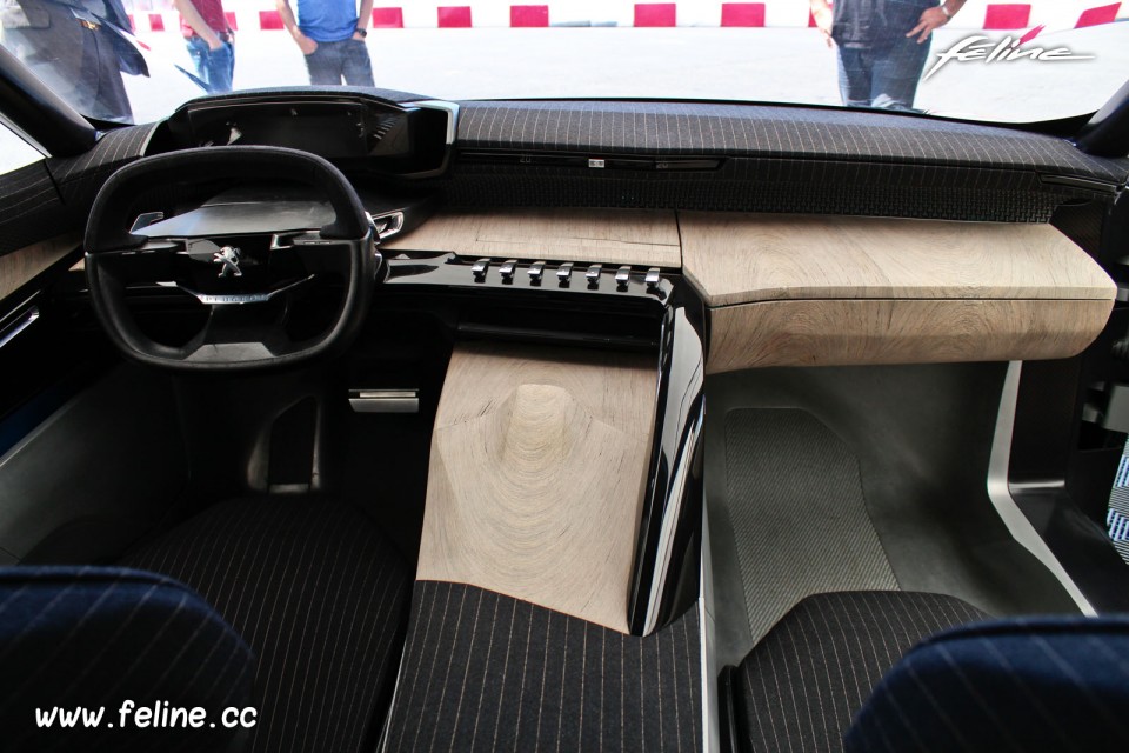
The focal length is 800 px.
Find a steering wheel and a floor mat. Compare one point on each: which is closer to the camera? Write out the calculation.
Steering wheel: at (232, 259), depth ≈ 94.3 cm
Floor mat: at (797, 514), depth ≈ 146.1 cm
Compare the depths: 94.3 < 146.1
Answer: steering wheel
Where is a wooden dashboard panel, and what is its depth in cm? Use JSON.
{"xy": [887, 291], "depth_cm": 101.7}
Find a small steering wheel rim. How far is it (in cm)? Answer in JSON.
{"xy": [248, 341], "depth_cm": 93.9}
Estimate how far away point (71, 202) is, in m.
1.161
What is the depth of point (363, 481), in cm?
152.0
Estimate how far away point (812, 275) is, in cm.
102.7
